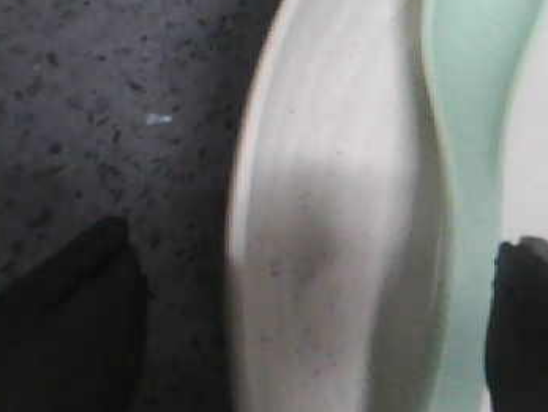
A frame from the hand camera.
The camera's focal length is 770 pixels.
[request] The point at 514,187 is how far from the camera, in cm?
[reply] About 20 cm
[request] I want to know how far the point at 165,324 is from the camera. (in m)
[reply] About 0.16 m
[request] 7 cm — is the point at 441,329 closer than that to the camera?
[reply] No
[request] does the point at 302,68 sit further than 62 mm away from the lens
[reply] Yes
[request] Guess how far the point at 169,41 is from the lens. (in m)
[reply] About 0.16 m
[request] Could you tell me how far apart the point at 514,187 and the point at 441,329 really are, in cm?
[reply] About 5 cm
